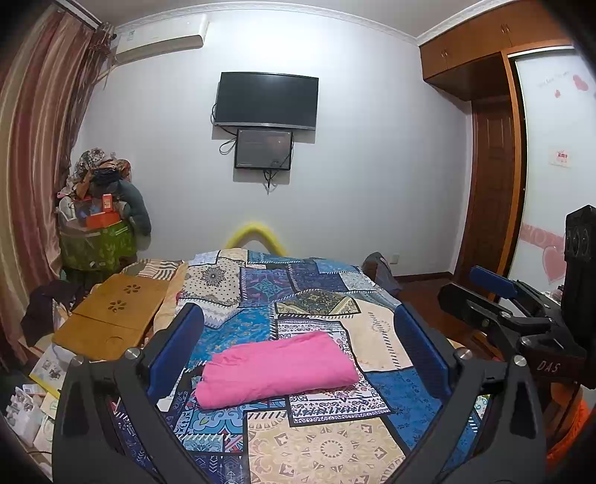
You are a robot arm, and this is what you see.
Give the pixel coordinates of the pink garment.
=> [276, 369]
